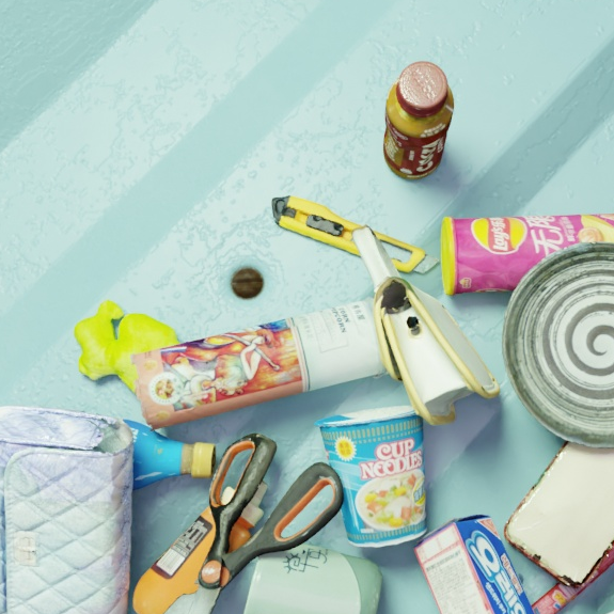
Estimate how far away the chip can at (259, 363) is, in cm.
85.4
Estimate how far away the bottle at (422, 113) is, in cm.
84.9
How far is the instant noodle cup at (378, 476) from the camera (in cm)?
85.3
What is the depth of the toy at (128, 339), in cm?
88.3
